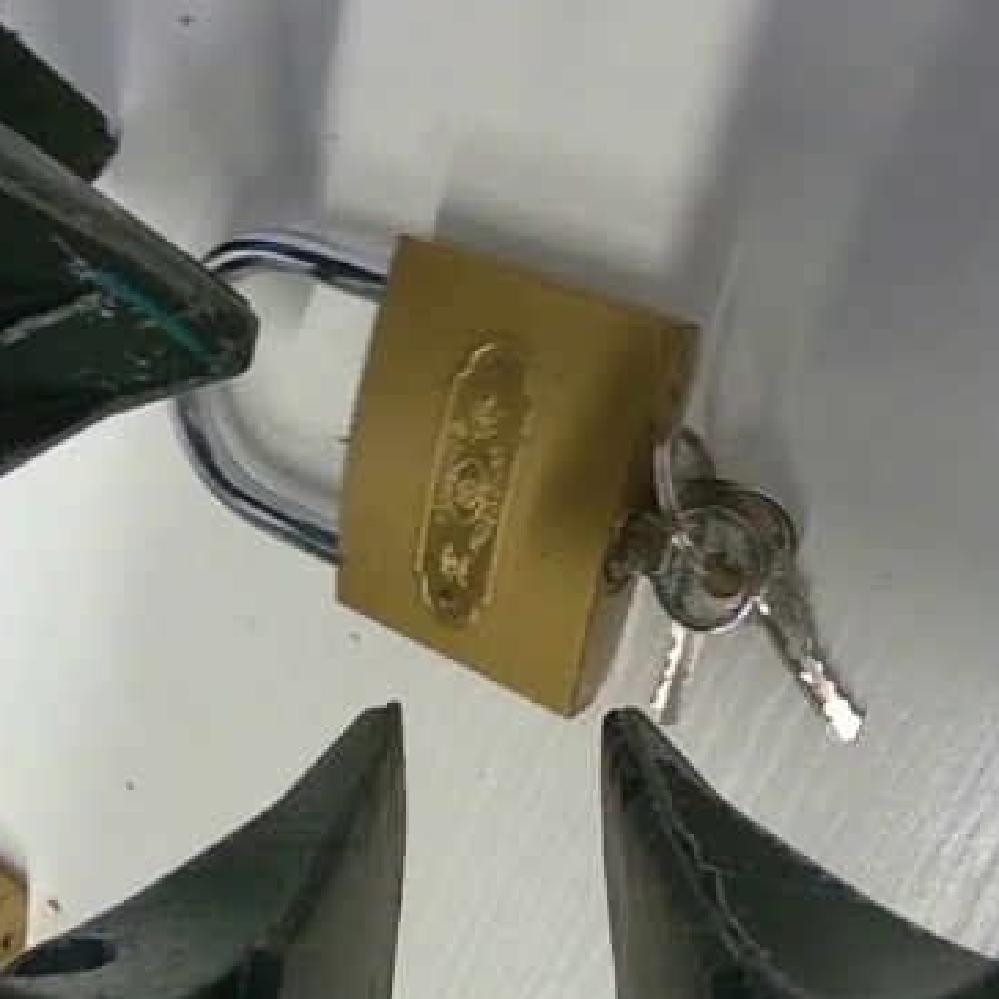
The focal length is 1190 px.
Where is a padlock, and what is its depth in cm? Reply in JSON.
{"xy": [522, 388], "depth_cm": 18.1}
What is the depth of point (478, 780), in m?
0.225
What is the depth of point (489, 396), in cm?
18.4
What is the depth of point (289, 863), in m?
0.093
